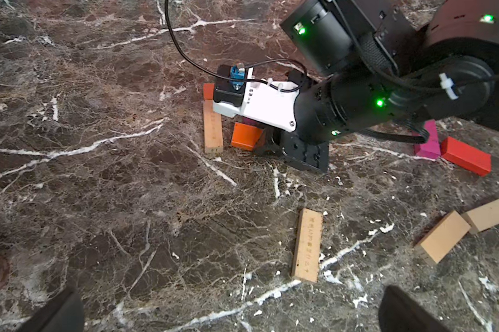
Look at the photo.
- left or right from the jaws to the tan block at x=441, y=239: right
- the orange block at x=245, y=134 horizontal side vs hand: right
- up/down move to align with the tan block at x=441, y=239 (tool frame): 18.7cm down
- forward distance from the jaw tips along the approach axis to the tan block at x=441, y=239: 20.9cm
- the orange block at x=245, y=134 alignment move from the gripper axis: 2.5cm right, 10.4cm down
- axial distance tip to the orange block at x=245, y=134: 30.8cm
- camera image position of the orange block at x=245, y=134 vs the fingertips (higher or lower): higher
